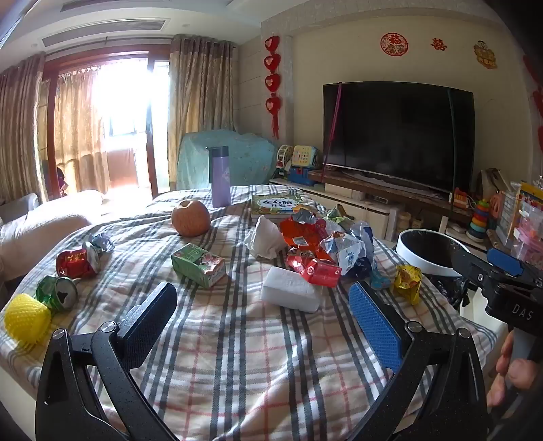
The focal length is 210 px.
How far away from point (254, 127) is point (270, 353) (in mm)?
2687

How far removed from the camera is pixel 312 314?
25.4 cm

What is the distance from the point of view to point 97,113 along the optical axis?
91.01 inches

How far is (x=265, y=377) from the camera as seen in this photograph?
173mm

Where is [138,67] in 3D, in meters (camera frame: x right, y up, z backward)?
(-1.832, 2.325, -2.066)

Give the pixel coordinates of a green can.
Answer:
(58,293)

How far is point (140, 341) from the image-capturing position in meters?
0.06

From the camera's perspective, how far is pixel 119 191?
120.11 inches

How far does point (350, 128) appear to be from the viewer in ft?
4.59

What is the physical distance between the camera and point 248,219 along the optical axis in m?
0.55

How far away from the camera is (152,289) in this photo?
0.29m

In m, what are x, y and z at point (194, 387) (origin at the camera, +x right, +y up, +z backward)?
(-0.067, -0.165, -0.154)

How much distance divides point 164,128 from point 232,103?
1010 mm

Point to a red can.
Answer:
[76, 263]

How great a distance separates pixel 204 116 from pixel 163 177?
94.7 cm

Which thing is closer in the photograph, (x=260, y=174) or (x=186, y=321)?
(x=186, y=321)

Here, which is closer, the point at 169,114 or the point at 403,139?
the point at 403,139

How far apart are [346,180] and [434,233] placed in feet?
3.46

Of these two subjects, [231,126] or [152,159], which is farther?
[231,126]
